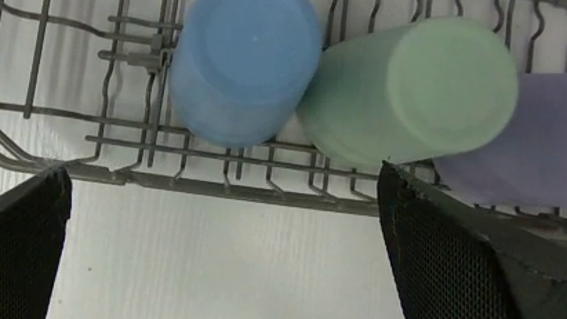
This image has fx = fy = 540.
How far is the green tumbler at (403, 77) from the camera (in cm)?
25.0
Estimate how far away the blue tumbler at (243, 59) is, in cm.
23.4
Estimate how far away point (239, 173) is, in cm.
36.4
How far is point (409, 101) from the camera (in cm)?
23.2
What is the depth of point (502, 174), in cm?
29.7
